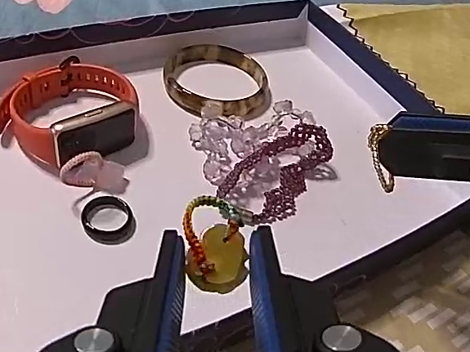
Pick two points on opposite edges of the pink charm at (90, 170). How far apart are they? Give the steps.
True size ~ 2.9 cm
Edge pixels: (64, 165), (125, 177)
Size in the image = sqrt((125 - 64)**2 + (177 - 165)**2) = 62 px
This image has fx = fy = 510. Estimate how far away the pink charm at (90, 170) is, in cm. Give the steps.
Depth = focal length * true size / size in the image = 510 * 2.9 / 62 = 23.9 cm
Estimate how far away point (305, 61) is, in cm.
34.0
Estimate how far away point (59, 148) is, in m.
0.220
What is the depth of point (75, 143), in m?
0.224
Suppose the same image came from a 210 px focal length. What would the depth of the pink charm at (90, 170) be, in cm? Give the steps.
Depth = focal length * true size / size in the image = 210 * 2.9 / 62 = 9.8 cm
